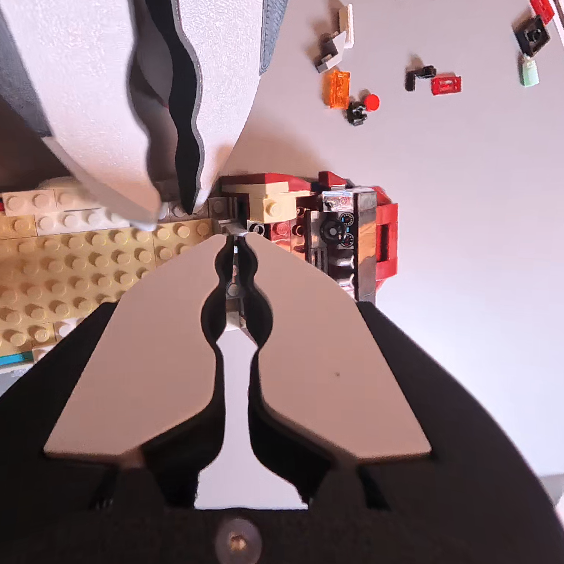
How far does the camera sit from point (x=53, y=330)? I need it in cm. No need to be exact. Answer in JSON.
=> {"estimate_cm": 14}
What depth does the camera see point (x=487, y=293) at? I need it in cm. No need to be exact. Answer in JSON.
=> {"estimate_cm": 27}
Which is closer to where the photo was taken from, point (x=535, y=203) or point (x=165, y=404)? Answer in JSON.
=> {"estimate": "point (x=165, y=404)"}
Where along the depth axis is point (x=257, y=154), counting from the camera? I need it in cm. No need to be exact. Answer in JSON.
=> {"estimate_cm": 18}
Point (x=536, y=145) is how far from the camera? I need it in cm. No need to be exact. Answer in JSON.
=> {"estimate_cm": 26}
